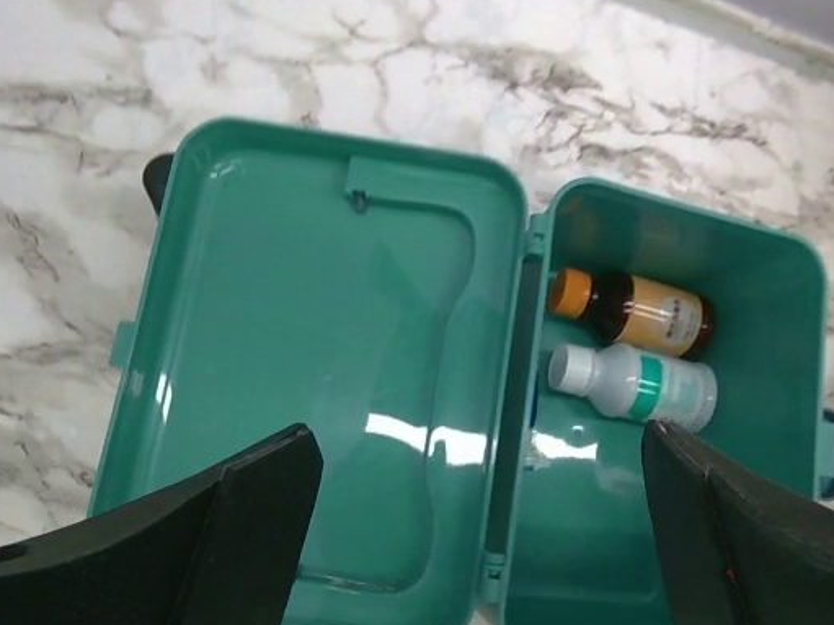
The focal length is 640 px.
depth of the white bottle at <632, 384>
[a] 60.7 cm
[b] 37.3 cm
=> b
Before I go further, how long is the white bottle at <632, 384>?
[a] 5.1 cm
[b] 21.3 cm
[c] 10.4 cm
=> c
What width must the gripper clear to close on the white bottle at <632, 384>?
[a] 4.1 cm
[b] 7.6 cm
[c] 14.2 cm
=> a
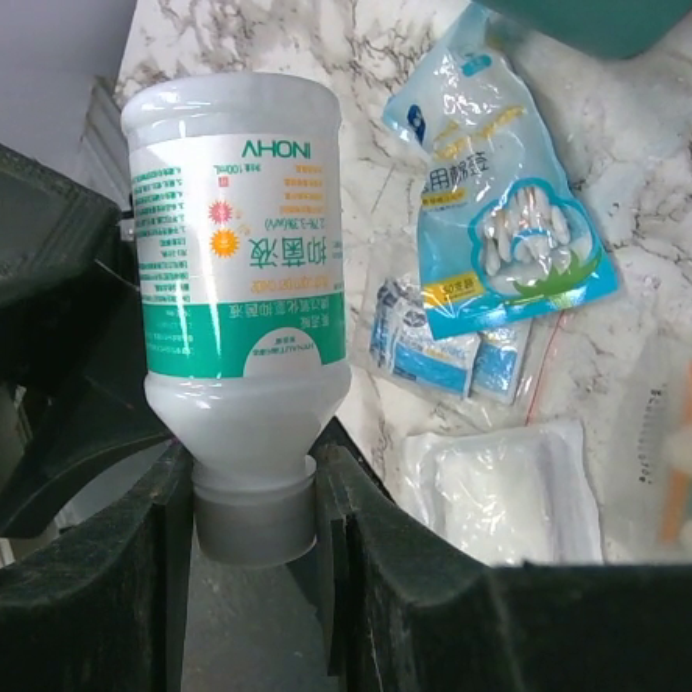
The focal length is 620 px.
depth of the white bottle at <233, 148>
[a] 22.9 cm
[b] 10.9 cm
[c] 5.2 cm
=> b
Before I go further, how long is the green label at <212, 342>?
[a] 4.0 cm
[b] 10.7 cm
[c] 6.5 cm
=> a
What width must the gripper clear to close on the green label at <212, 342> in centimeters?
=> 1.3 cm
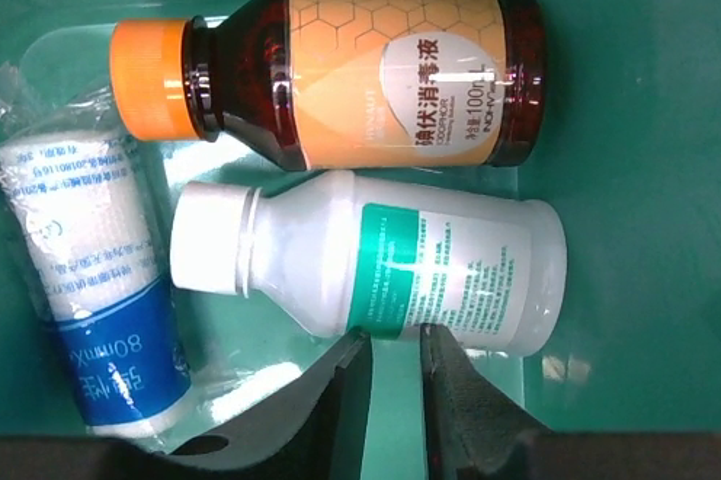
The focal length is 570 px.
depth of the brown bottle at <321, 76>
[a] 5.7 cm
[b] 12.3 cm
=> b
